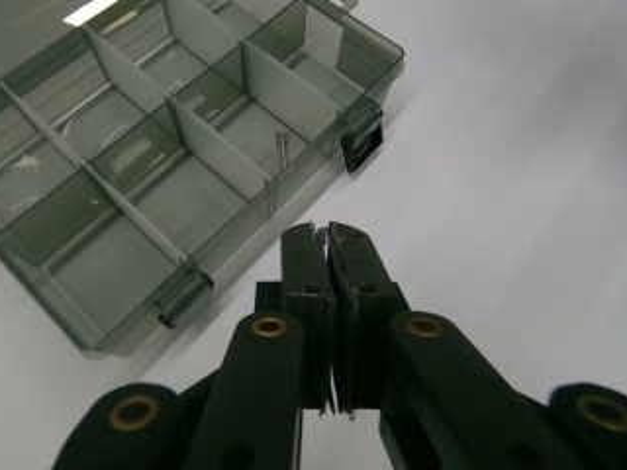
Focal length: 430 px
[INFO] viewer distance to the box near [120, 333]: 15 centimetres
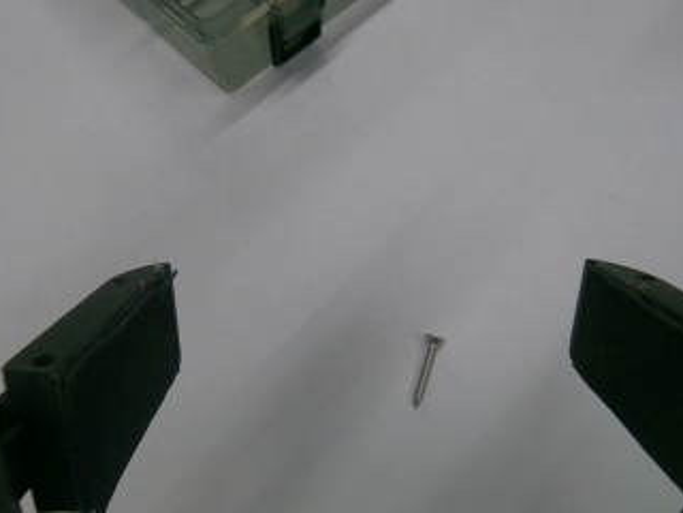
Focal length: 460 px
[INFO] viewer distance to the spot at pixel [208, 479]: 15 centimetres
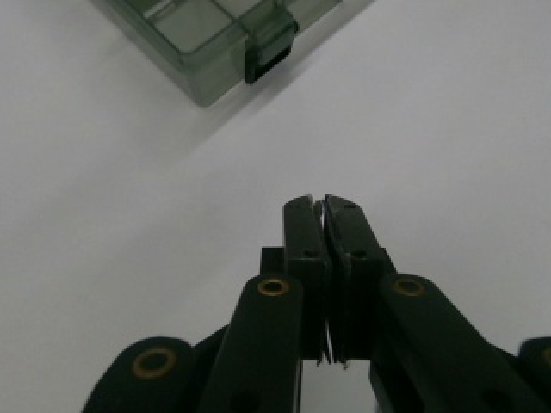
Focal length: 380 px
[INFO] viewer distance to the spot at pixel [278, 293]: 7 centimetres
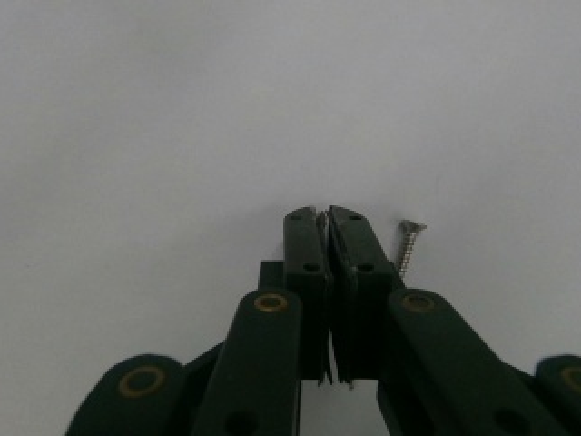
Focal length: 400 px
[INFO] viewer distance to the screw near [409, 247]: 11 centimetres
